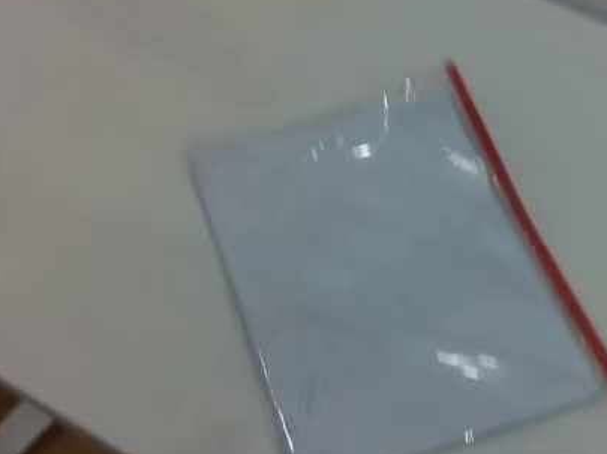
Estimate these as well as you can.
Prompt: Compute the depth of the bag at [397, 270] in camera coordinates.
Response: ~0.660 meters.

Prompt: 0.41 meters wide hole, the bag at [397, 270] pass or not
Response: Yes.

